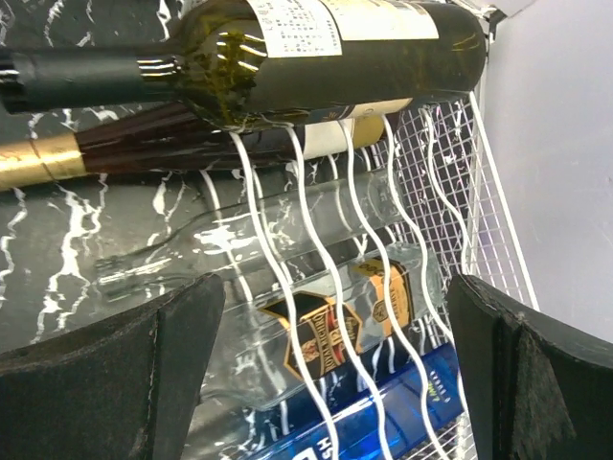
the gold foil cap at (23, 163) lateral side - left
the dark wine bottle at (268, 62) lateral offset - left by 4 cm
